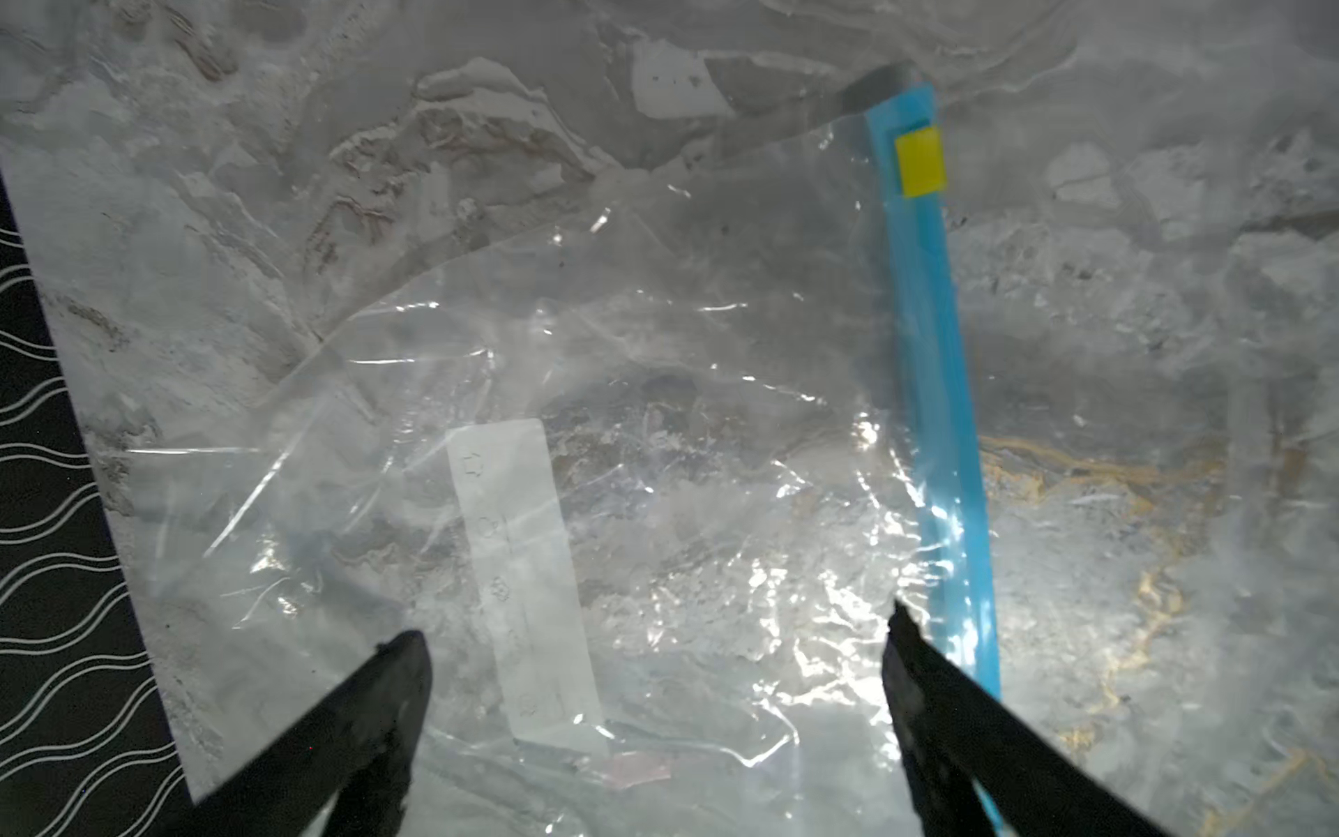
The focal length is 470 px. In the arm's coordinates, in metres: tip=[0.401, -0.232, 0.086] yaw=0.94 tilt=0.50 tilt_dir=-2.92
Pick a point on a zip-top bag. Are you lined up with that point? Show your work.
Zip-top bag: pixel (653, 472)
Going straight down, the gripper lands at: (733, 520)
Error right in the picture ≈ -0.029 m
Error up in the picture ≈ 0.013 m
Picture right, in the arm's axes = (cos(yaw), sin(yaw)) = (cos(0.94), sin(0.94)) = (0.590, 0.808)
Picture up, in the arm's axes = (-sin(yaw), cos(yaw)) = (-0.808, 0.590)
Move = error right × picture right + error up × picture up = -0.029 × (0.590, 0.808) + 0.013 × (-0.808, 0.590) = (-0.028, -0.016) m
New position = tip + move = (0.401, -0.232) + (-0.028, -0.016) = (0.373, -0.248) m
Distance to move = √((-0.028)² + (-0.016)²) = 0.032 m
Lined up (within 0.02 m)? 0.032 ≥ 0.02, so no
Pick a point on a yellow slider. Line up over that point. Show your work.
Yellow slider: pixel (918, 162)
Going straight down, the gripper lands at: (733, 520)
Error right in the picture ≈ 0.048 m
Error up in the picture ≈ 0.102 m
Picture right, in the arm's axes = (cos(yaw), sin(yaw)) = (cos(0.94), sin(0.94)) = (0.590, 0.808)
Picture up, in the arm's axes = (-sin(yaw), cos(yaw)) = (-0.808, 0.590)
Move = error right × picture right + error up × picture up = 0.048 × (0.590, 0.808) + 0.102 × (-0.808, 0.590) = (-0.054, 0.099) m
New position = tip + move = (0.401, -0.232) + (-0.054, 0.099) = (0.347, -0.133) m
Distance to move = √((-0.054)² + 0.099²) = 0.113 m
Lined up to begin with (within 0.02 m)? 0.113 ≥ 0.02, so no
